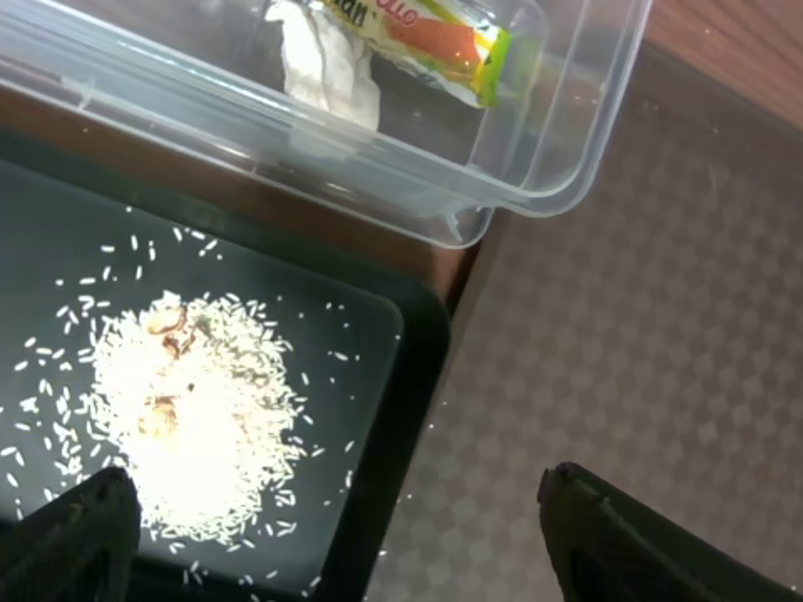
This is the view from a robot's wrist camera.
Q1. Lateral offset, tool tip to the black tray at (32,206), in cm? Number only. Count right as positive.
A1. -14.0

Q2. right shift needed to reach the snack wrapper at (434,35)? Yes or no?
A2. yes

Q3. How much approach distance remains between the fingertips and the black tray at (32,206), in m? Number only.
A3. 0.172

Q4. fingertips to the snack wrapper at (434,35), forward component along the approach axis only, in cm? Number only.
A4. 21.7

